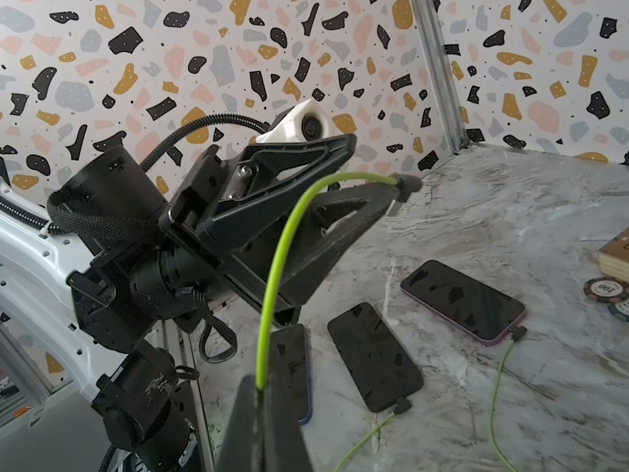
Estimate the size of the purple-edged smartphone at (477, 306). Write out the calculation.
True span: about 13.8 cm
Edges: (419, 268), (510, 328)
Span in the image = sqrt((510 - 419)^2 + (328 - 268)^2) = 109 px
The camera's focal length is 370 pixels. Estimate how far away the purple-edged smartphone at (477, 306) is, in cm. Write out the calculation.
Distance = focal length * true span / span in the image = 370 * 13.8 / 109 = 46.8 cm
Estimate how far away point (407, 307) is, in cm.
52.0
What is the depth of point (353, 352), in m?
0.487
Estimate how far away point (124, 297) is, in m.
0.287
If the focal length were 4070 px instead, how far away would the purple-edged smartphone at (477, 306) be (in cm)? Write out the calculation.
Distance = focal length * true span / span in the image = 4070 * 13.8 / 109 = 515.3 cm
